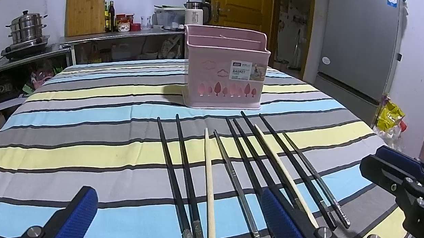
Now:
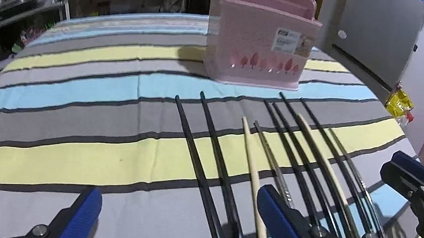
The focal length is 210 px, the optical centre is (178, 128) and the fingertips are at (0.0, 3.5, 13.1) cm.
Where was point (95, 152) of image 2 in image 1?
[98, 151]
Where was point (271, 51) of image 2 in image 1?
[230, 80]
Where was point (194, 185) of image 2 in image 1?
[164, 167]
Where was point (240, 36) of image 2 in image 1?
[204, 71]
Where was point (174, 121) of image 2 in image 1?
[154, 132]
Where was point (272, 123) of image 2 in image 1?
[229, 132]
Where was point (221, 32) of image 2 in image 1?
[189, 70]
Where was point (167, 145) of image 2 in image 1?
[148, 146]
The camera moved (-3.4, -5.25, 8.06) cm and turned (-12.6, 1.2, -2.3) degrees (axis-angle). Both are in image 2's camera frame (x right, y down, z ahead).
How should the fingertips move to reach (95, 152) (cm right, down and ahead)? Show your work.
In image 1: (98, 151)
Lens distortion: small
Without the rotation = (98, 151) rotated by (12.6, -1.2, 2.3) degrees = (93, 101)
Disparity in y = 101 − 152 = -51 px
Pixels from centre = 101 − 128 = -27 px
Depth = (focal length × move down − pixels from centre × move ahead) / disparity = (210 × (-5.25) − (-27) × 8.06) / (-51) = (-1102.5 − (-217.62)) / (-51) = -884.88 / (-51) = 17.4 cm
Right of the camera ≈ -7.3 cm
Down from the camera ≈ 2.1 cm
Offset = (right, down, depth) − fingertips = (-7.3, 2.1, 17.4) − (0.0, 3.5, 13.1) = (-7.3, -1.4, 4.3) cm
Between the fingers? no
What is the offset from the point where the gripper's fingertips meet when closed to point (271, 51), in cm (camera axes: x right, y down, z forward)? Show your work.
In image 1: (230, 80)
Lens distortion: too large to triangulate
Estimated depth ≈ 23.8 cm
Right of the camera ≈ 12.1 cm
Down from the camera ≈ -10.0 cm
Offset = (right, down, depth) − fingertips = (12.1, -10.0, 23.8) − (0.0, 3.5, 13.1) = (12.1, -13.5, 10.7) cm
Between the fingers? no
